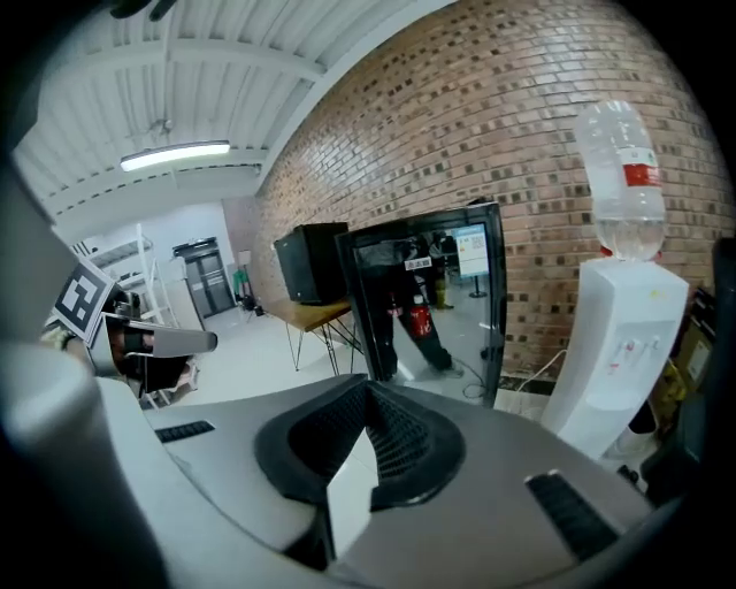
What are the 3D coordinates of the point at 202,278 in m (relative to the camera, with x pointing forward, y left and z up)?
(3.944, 4.633, 0.229)

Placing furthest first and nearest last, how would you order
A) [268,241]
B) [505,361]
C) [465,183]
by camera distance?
1. [268,241]
2. [505,361]
3. [465,183]

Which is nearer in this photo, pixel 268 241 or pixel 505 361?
pixel 505 361

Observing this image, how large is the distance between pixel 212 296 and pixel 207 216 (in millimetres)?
2309

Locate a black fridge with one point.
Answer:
[431, 305]

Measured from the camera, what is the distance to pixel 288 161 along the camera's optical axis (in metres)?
1.671

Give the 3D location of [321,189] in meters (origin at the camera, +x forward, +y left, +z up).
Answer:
(1.441, 0.384, 0.893)

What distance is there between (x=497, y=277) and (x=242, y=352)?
9.944ft

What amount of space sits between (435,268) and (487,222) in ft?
0.508

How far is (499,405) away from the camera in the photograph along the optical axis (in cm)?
76.2

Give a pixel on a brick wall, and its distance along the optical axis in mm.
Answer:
(460, 139), 644 mm

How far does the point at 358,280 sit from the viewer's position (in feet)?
1.441

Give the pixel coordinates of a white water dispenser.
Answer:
(621, 335)

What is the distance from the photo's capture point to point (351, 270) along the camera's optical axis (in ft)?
1.423

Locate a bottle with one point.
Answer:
(621, 185)

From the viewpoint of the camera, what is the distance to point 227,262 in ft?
14.460

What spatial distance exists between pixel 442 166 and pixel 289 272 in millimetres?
1134

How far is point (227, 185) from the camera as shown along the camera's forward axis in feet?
7.029

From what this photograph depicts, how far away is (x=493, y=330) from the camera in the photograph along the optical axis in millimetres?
370

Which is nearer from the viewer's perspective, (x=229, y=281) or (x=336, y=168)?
(x=336, y=168)

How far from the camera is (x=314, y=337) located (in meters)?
2.317
